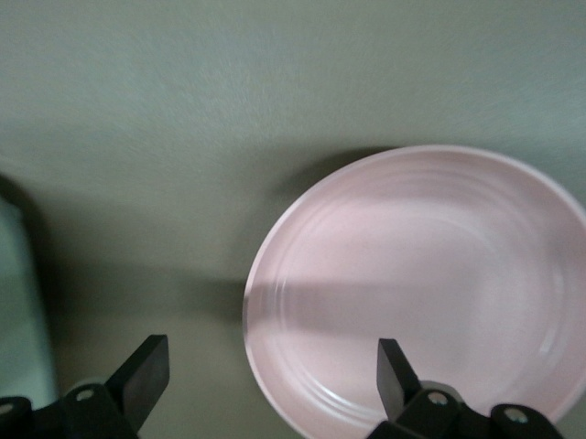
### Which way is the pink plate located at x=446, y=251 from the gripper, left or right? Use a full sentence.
The pink plate located at x=446, y=251 is positioned to the gripper's right.

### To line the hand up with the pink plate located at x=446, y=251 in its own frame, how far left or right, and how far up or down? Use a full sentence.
The sideways and vertical offset from the gripper's axis to the pink plate located at x=446, y=251 is 9.9 cm to the right and 4.2 cm up.

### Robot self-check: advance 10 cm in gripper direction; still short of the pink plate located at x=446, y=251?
no

